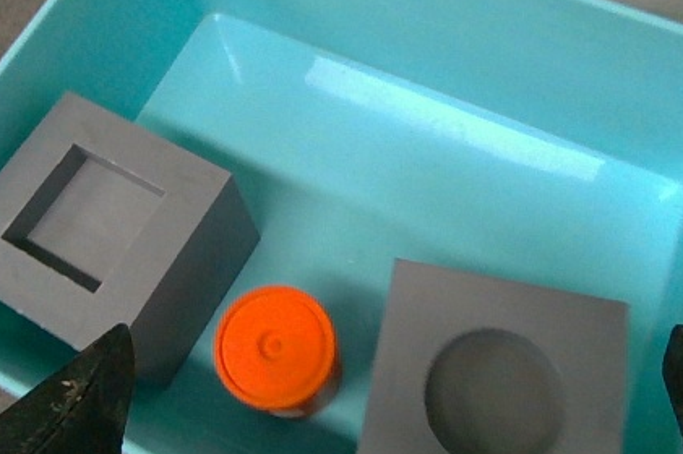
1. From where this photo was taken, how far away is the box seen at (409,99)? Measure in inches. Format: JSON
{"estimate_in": 14.6}
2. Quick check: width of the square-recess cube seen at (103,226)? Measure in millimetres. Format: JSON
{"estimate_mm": 114}
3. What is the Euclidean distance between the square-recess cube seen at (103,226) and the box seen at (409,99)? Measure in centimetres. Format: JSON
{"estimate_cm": 18.4}
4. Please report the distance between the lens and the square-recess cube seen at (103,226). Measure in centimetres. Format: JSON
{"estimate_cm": 27.6}
